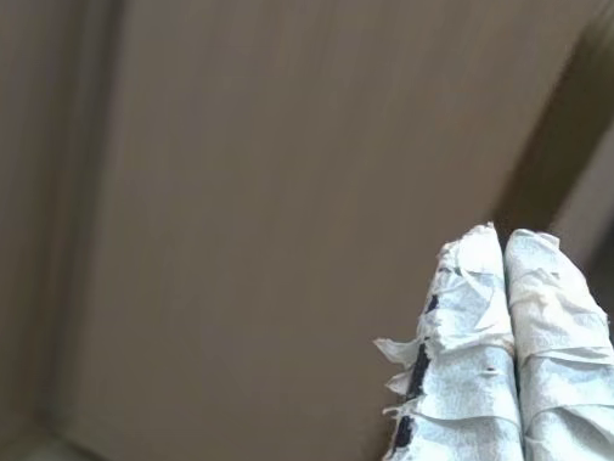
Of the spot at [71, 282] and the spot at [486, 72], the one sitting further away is the spot at [71, 282].
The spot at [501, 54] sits 21.6 inches from the camera.
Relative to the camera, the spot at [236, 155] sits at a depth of 27.4 inches.
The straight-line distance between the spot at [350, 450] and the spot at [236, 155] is 12.5 inches.
